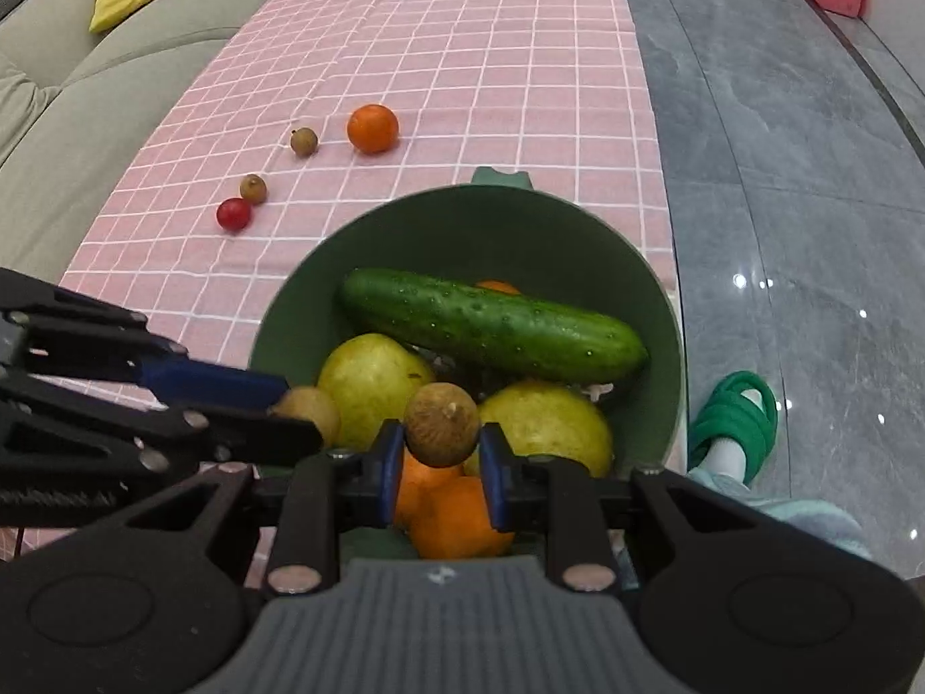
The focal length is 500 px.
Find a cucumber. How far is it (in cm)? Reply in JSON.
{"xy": [494, 326], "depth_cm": 22.3}
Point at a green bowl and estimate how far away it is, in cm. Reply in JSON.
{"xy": [657, 294], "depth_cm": 20.8}
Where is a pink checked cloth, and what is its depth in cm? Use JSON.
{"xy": [451, 33], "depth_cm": 51.4}
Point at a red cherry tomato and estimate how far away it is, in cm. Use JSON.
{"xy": [233, 213], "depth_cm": 38.7}
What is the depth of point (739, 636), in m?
0.040
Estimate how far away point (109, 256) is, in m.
0.433
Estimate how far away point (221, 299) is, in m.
0.364
